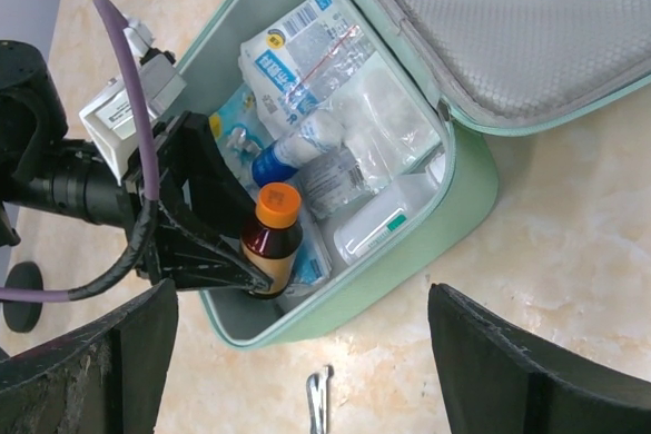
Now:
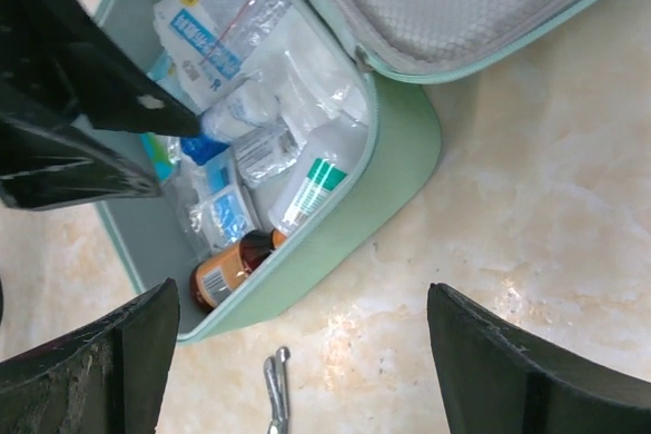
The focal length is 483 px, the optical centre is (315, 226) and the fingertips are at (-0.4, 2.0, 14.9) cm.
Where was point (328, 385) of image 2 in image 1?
[369, 404]
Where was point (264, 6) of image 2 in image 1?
[346, 55]
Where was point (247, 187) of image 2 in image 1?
[316, 219]
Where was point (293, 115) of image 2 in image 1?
[359, 146]
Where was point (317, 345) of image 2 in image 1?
[362, 366]
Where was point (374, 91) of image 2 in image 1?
[453, 138]
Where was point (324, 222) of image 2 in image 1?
[384, 253]
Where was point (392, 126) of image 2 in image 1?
[464, 171]
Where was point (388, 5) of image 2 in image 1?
[473, 67]
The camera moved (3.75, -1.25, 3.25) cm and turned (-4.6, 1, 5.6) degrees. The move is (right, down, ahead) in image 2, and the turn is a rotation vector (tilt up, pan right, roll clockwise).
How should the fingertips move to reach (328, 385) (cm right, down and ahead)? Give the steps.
In image 1: (369, 404)
Lens distortion: small
With the camera's turn undone = (369, 404) rotated by (4.6, -1, -5.6) degrees = (374, 355)
Parallax in x = 374 − 328 = 46 px
Pixels from centre = 374 − 315 = 59 px
Depth = (focal length × move right − pixels from centre × move ahead) / parallax = (483 × 3.75 − 59 × 3.25) / 46 = (1811.25 − 191.75) / 46 = 1619.5 / 46 = 35.2 cm
Right of the camera = (x − centre x) × depth / focal length = (328 − 315) × 35.2 / 483 = 0.9 cm
Down from the camera = (y − centre y) × depth / focal length = (385 − 226) × 35.2 / 483 = 11.6 cm
Offset = (right, down, depth) − fingertips = (0.9, 11.6, 35.2) − (-0.4, 2.0, 14.9) = (1.3, 9.6, 20.3) cm
Between the fingers? no
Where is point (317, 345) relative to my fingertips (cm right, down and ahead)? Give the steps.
In image 1: (362, 366)
Lens distortion: small
With the camera's turn undone = (362, 366) rotated by (4.6, -1, -5.6) degrees = (364, 320)
Parallax in x = 364 − 317 = 47 px
Pixels from centre = 364 − 315 = 49 px
Depth = (focal length × move right − pixels from centre × move ahead) / parallax = (483 × 3.75 − 49 × 3.25) / 47 = (1811.25 − 159.25) / 47 = 1652 / 47 = 35.1 cm
Right of the camera = (x − centre x) × depth / focal length = (317 − 315) × 35.1 / 483 = 0.1 cm
Down from the camera = (y − centre y) × depth / focal length = (345 − 226) × 35.1 / 483 = 8.6 cm
Offset = (right, down, depth) − fingertips = (0.1, 8.6, 35.1) − (-0.4, 2.0, 14.9) = (0.5, 6.6, 20.2) cm
Between the fingers? no
